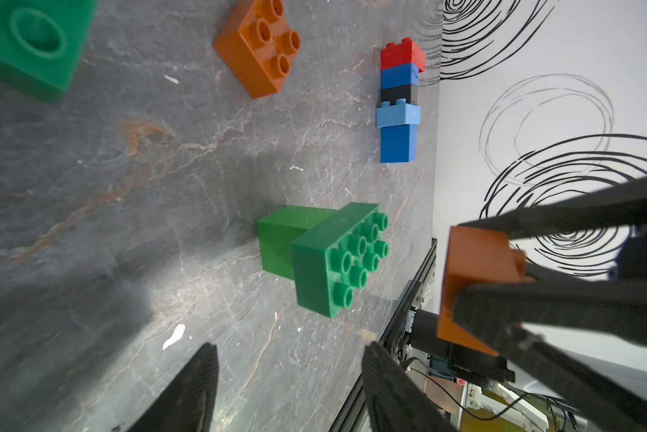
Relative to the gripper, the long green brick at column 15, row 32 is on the left.
